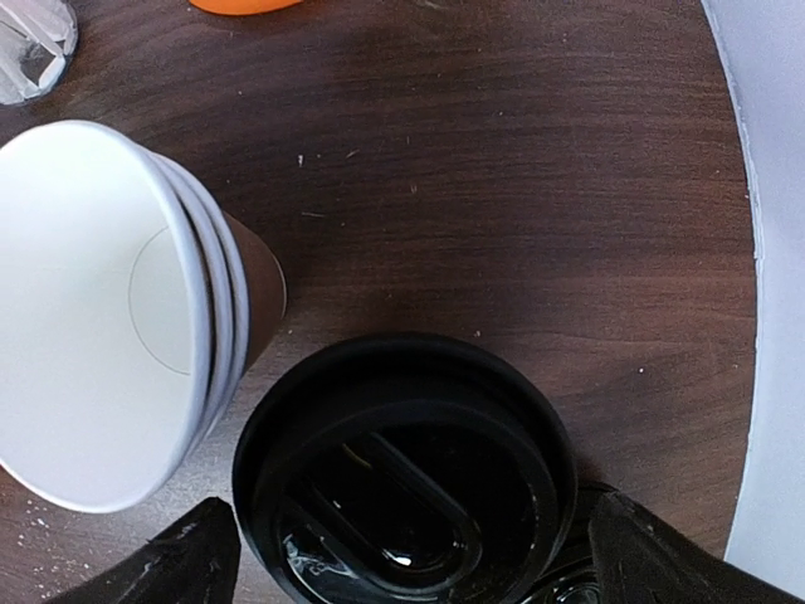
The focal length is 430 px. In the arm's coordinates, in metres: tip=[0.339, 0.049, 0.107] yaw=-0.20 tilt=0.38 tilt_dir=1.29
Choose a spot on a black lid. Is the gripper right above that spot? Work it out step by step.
Black lid: pixel (406, 471)
Spot straight below the gripper: (415, 528)
Offset right in the image ~ -0.002 m
Offset up in the image ~ 0.020 m
Image right, in the arm's axes = (cos(yaw), sin(yaw)) = (cos(-0.20), sin(-0.20)) = (0.980, -0.199)
Image up, in the arm's axes = (-sin(yaw), cos(yaw)) = (0.199, 0.980)
Move = offset right * image right + offset up * image up = -0.002 * (0.980, -0.199) + 0.020 * (0.199, 0.980) = (0.002, 0.020) m
Goal = tip + move = (0.339, 0.049) + (0.002, 0.020) = (0.341, 0.069) m
Length of the move = sqrt(0.002**2 + 0.020**2) = 0.02010 m
Lined up (within 0.02 m)? 0.02010 >= 0.02, so no
